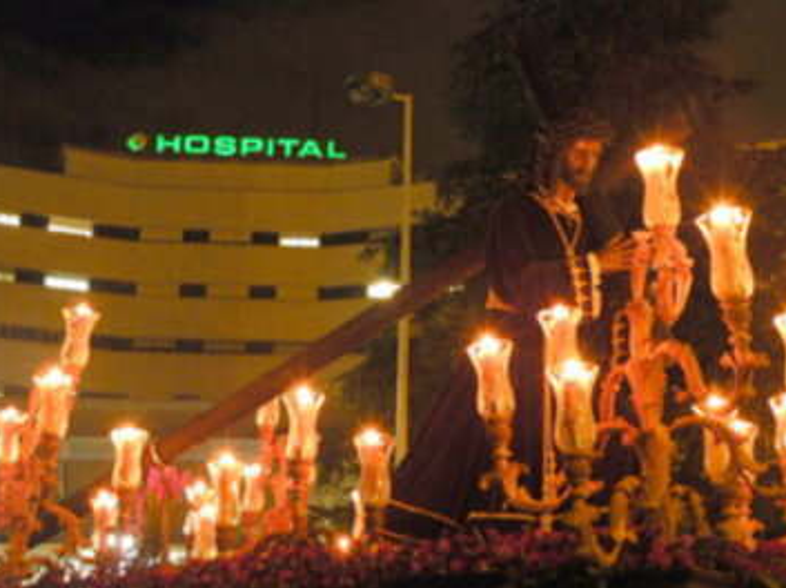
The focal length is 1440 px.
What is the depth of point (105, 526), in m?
7.138
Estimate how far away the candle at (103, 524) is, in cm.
720.0
